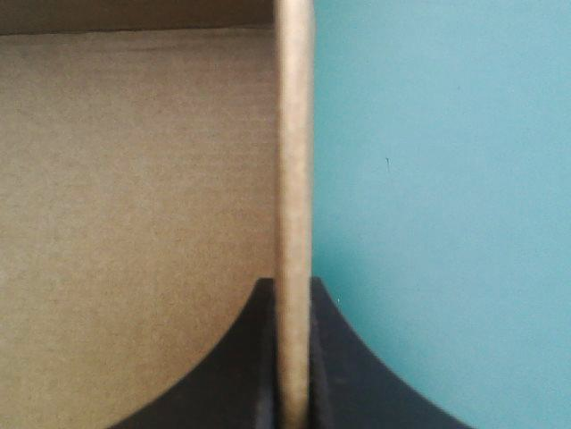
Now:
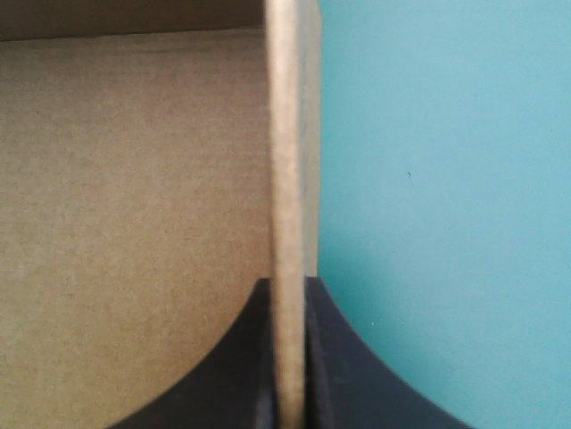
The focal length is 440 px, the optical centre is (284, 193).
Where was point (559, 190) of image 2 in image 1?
[524, 191]
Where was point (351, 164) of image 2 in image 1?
[331, 150]
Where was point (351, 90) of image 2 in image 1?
[338, 78]
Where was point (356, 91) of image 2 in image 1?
[342, 79]
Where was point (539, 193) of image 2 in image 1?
[504, 192]
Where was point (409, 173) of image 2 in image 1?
[384, 163]
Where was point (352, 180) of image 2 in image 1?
[330, 166]
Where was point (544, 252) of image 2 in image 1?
[503, 248]
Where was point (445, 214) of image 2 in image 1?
[414, 206]
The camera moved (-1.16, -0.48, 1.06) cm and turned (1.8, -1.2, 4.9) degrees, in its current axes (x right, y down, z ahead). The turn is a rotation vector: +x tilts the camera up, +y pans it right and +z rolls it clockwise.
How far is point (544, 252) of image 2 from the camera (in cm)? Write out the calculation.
Same point in image 1: (503, 248)
Lens distortion: small
Without the rotation = (503, 248) rotated by (-1.8, 1.2, -4.9) degrees = (520, 243)
Disparity in x = 520 - 544 = -24 px
Pixels from centre = 520 - 284 = 236 px
Depth = (focal length * move right - pixels from centre * move ahead) / disparity = (440 * (-1.16) - 236 * 1.06) / (-24) = (-510.4 - 250.16) / (-24) = -760.56 / (-24) = 31.7 cm
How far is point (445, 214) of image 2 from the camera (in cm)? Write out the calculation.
Same point in image 1: (414, 206)
Lens distortion: small
Without the rotation = (414, 206) rotated by (-1.8, 1.2, -4.9) degrees = (425, 208)
Disparity in x = 425 - 445 = -20 px
Pixels from centre = 425 - 284 = 141 px
Depth = (focal length * move right - pixels from centre * move ahead) / disparity = (440 * (-1.16) - 141 * 1.06) / (-20) = (-510.4 - 149.46) / (-20) = -659.86 / (-20) = 33.0 cm
